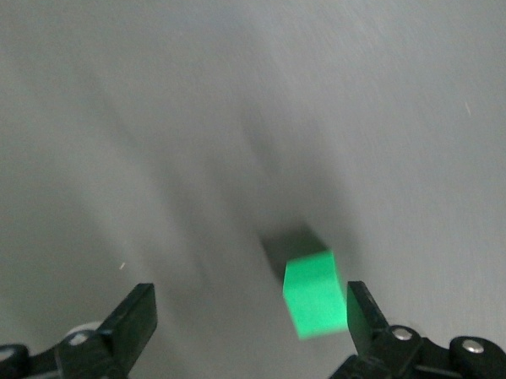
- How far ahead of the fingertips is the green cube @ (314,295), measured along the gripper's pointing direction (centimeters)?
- 3.8 centimeters
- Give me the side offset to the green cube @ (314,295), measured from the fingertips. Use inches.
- right 1.4 inches
